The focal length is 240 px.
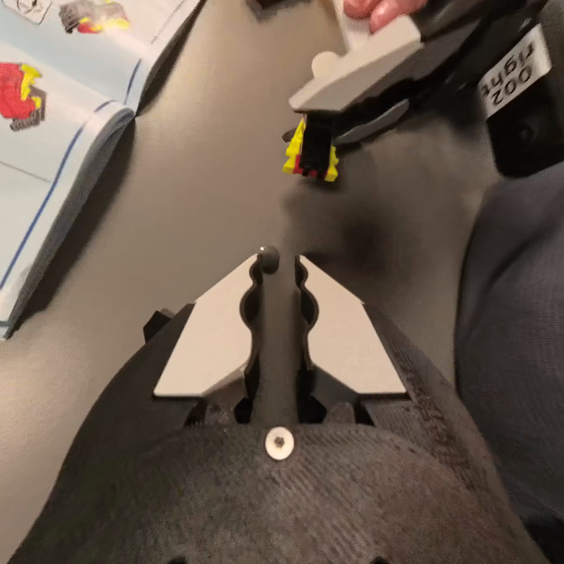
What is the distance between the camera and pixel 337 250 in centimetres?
18.3

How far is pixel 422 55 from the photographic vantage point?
0.389 feet

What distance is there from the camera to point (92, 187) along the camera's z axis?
0.420 feet

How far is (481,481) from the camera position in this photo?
0.048 meters

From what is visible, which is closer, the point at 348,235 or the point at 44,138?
the point at 44,138

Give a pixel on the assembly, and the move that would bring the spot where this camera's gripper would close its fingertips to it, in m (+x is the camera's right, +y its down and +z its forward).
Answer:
(311, 155), offset (0.016, -0.054, -0.023)

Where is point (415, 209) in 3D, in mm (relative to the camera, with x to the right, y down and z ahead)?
(124, -67, 219)

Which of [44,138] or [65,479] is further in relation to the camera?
[44,138]

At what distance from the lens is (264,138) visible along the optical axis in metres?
0.169

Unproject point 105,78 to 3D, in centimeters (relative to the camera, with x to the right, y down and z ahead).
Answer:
(-9.8, -11.3, 13.1)

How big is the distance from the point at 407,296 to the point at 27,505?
260 millimetres

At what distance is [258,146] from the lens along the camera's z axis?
0.167m

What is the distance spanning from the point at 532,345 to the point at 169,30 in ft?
1.015

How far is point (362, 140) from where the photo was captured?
0.667ft

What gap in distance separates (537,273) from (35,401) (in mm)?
311

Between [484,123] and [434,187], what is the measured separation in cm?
13.1

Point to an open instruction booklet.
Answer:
(45, 122)

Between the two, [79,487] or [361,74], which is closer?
[79,487]

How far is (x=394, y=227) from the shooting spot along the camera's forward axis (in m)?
0.207
